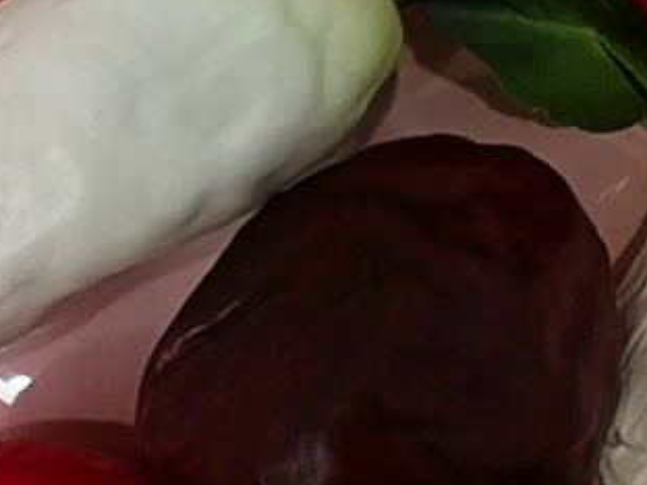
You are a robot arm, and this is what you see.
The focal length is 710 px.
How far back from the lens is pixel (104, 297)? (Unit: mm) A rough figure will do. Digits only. 151
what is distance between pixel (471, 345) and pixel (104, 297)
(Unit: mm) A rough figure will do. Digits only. 92
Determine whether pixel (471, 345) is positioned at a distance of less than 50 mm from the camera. nope
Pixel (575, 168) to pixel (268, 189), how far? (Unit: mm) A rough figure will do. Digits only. 72
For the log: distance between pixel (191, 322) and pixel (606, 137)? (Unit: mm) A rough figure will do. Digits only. 95
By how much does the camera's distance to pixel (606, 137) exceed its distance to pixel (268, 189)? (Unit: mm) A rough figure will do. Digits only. 35
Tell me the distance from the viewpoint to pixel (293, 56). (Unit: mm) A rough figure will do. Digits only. 94
